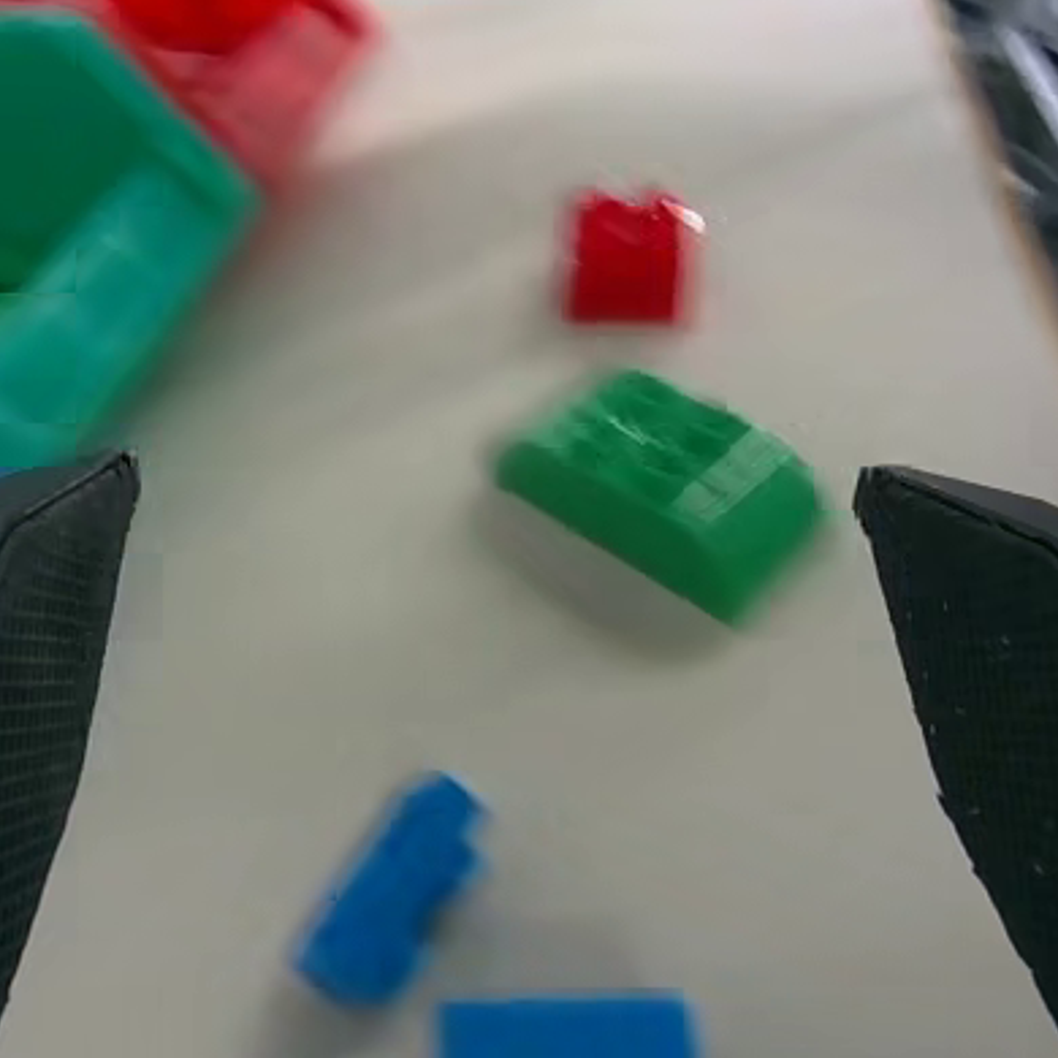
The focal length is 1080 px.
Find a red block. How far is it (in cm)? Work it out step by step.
Pixel: (630, 248)
Endpoints: (569, 255), (693, 260)
Size in pixels = √((693 − 569)² + (260 − 255)²) = 124 px
Real size ≈ 3.0 cm
Depth = focal length × real size / size in pixels = 1080 × 3.0 / 124 = 26.1 cm
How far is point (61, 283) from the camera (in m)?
0.22
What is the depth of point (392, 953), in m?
0.15
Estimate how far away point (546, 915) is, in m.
0.16
